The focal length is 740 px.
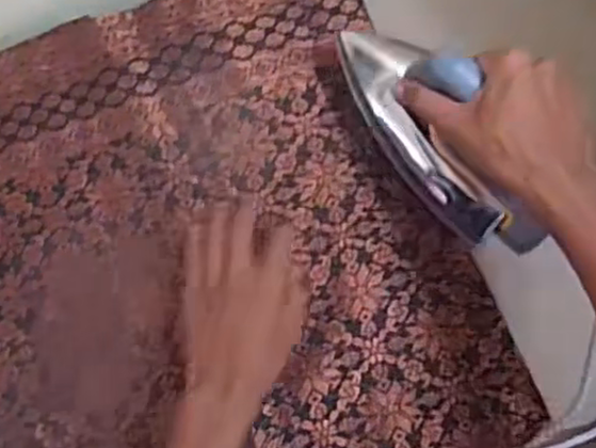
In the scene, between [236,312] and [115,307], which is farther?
[115,307]

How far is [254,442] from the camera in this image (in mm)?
598

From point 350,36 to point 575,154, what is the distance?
0.700 feet

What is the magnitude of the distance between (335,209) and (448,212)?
0.094 meters

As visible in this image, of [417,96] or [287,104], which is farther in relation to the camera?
[287,104]

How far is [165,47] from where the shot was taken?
67.9 centimetres

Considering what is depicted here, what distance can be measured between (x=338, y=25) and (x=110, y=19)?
0.676ft

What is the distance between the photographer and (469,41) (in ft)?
2.431

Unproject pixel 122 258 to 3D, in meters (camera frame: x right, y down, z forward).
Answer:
(-0.156, 0.030, 0.639)

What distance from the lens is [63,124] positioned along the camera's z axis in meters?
0.660

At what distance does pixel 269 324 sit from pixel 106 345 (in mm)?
155

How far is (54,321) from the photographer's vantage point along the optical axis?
0.625 meters

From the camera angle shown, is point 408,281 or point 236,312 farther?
point 408,281

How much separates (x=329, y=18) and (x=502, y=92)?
8.27 inches

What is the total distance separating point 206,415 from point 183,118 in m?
0.279

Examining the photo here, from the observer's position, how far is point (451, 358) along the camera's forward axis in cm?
63.5

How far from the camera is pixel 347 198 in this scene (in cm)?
66.5

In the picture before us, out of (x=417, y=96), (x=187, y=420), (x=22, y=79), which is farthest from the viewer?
(x=22, y=79)

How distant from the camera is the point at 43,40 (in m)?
0.677

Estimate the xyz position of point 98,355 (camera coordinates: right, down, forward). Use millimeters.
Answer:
(-173, 114, 618)

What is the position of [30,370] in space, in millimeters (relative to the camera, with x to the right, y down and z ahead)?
(-234, 127, 613)

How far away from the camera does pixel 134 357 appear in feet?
2.033

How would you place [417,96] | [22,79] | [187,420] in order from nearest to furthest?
1. [187,420]
2. [417,96]
3. [22,79]
